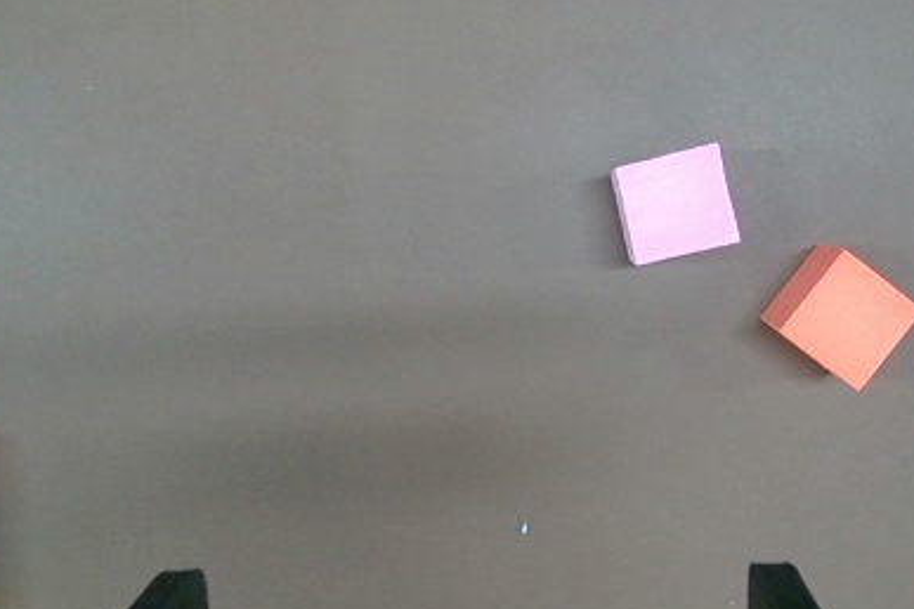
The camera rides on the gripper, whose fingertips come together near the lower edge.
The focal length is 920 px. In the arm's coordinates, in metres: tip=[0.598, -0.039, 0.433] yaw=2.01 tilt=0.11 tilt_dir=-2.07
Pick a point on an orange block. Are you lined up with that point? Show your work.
Orange block: at (834, 310)
Going straight down, the gripper lands at: (560, 321)
Offset right in the picture ≈ 0.163 m
Offset up in the picture ≈ 0.012 m
Picture right, in the arm's axes = (cos(yaw), sin(yaw)) = (cos(2.01), sin(2.01)) = (-0.425, 0.905)
Picture up, in the arm's axes = (-sin(yaw), cos(yaw)) = (-0.905, -0.425)
Move = offset right × picture right + offset up × picture up = 0.163 × (-0.425, 0.905) + 0.012 × (-0.905, -0.425) = (-0.080, 0.142) m
Target = tip + move = (0.598, -0.039) + (-0.080, 0.142) = (0.518, 0.103) m
Distance to move = √((-0.080)² + 0.142²) = 0.163 m
Lined up (within 0.02 m)? 0.163 ≥ 0.02, so no
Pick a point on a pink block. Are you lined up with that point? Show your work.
Pink block: at (671, 197)
Going straight down, the gripper lands at: (560, 321)
Offset right in the picture ≈ 0.068 m
Offset up in the picture ≈ 0.080 m
Picture right, in the arm's axes = (cos(yaw), sin(yaw)) = (cos(2.01), sin(2.01)) = (-0.425, 0.905)
Picture up, in the arm's axes = (-sin(yaw), cos(yaw)) = (-0.905, -0.425)
Move = offset right × picture right + offset up × picture up = 0.068 × (-0.425, 0.905) + 0.080 × (-0.905, -0.425) = (-0.101, 0.028) m
Target = tip + move = (0.598, -0.039) + (-0.101, 0.028) = (0.497, -0.011) m
Distance to move = √((-0.101)² + 0.028²) = 0.105 m
Lined up (within 0.02 m)? 0.105 ≥ 0.02, so no
